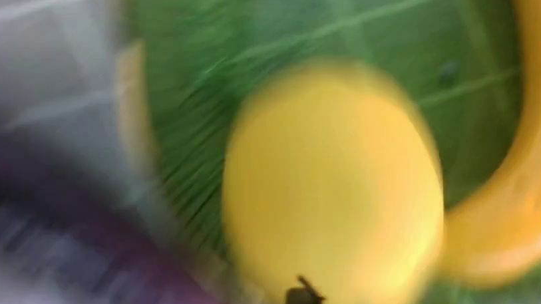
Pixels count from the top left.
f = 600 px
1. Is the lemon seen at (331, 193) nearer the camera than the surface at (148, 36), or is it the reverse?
the lemon seen at (331, 193)
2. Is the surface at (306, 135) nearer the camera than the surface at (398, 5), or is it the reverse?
the surface at (306, 135)
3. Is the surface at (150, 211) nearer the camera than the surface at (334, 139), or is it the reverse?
the surface at (334, 139)
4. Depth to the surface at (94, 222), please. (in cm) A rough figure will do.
roughly 20 centimetres
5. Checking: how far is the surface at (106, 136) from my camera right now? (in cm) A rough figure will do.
roughly 23 centimetres
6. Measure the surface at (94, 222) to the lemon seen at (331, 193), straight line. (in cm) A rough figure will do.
roughly 8 centimetres
